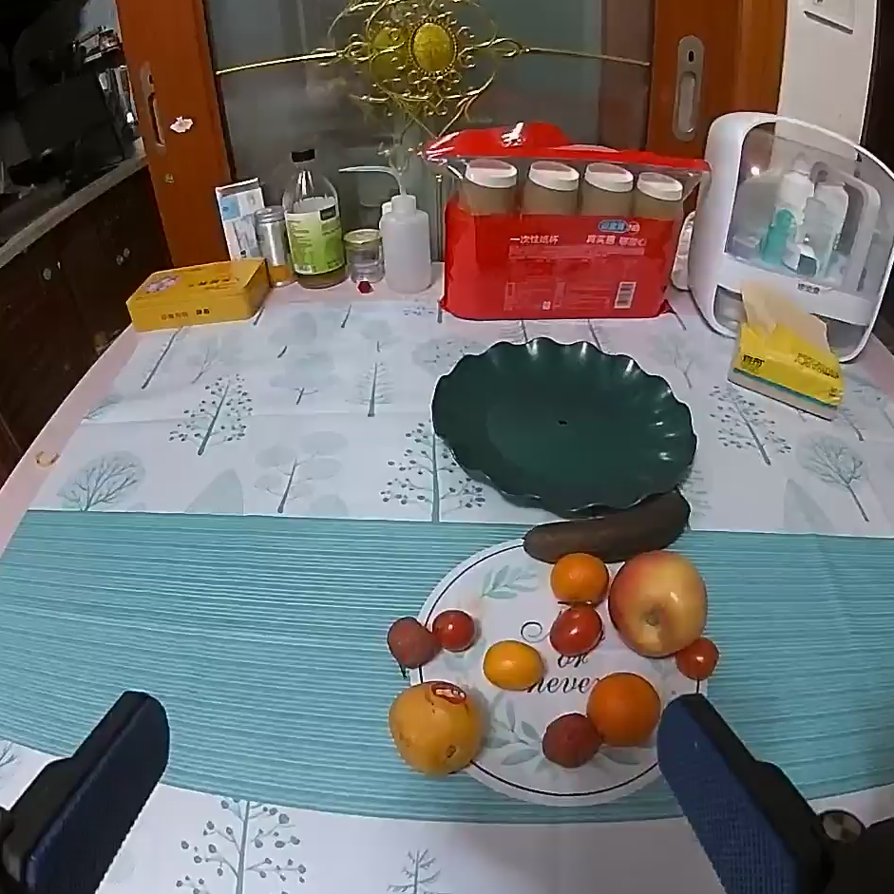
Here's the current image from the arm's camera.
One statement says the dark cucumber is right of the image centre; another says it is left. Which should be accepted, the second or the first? the first
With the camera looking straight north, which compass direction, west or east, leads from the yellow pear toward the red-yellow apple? east
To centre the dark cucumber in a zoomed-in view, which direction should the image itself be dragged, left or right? left
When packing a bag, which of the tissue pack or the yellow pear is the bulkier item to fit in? the tissue pack
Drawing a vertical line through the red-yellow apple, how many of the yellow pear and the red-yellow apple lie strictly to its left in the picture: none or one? one
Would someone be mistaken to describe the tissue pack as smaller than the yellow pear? yes
